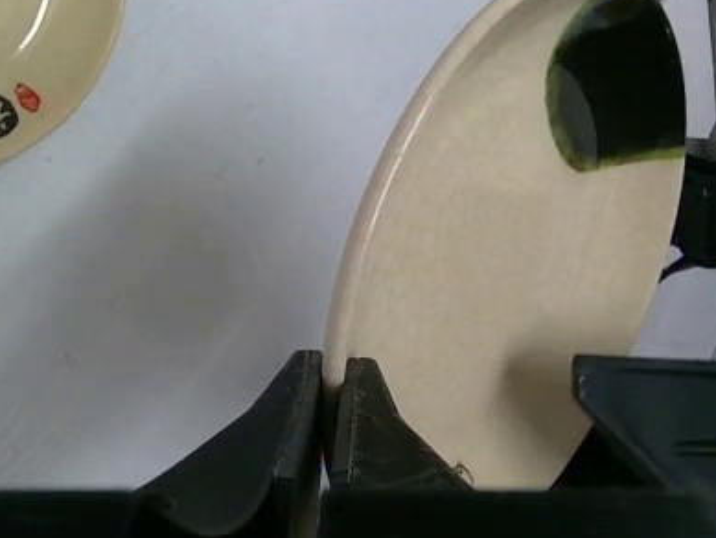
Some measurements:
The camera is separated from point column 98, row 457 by 300 mm.
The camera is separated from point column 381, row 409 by 109 mm.
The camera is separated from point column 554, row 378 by 229 mm.
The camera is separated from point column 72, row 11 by 263 mm.
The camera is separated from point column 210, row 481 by 82 mm.
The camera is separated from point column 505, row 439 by 216 mm.
